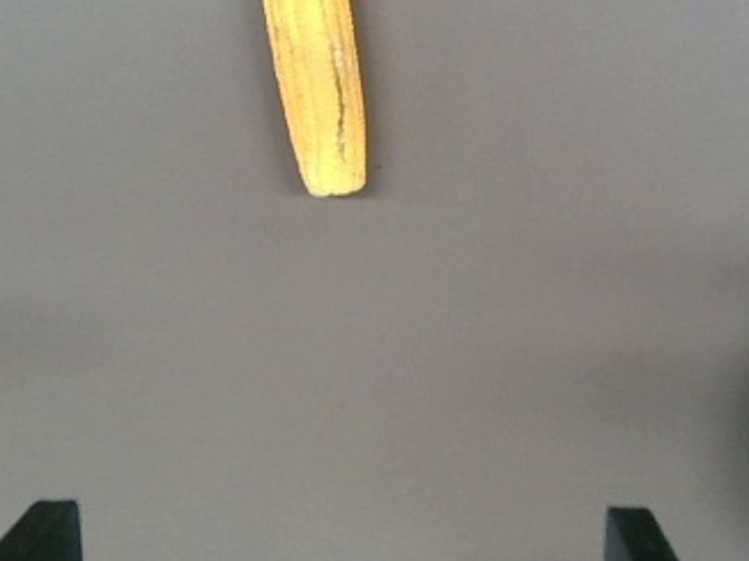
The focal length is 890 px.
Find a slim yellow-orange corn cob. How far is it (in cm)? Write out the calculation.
Position in the image: (313, 63)
Endpoints: (273, 70), (360, 57)
Size in the image = √((360 - 273)² + (70 - 57)²) = 88 px
Physical size ≈ 5.1 cm
Distance = focal length × physical size / size in the image = 890 × 5.1 / 88 = 51.6 cm
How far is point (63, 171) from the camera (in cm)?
56.6
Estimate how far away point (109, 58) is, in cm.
55.2
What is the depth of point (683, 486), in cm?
61.5
